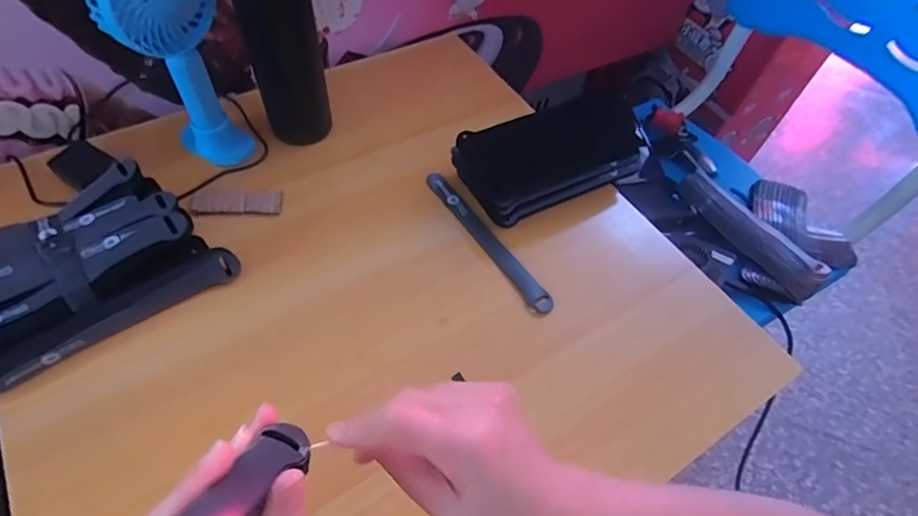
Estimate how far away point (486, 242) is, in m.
0.503
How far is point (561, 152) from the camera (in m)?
0.520
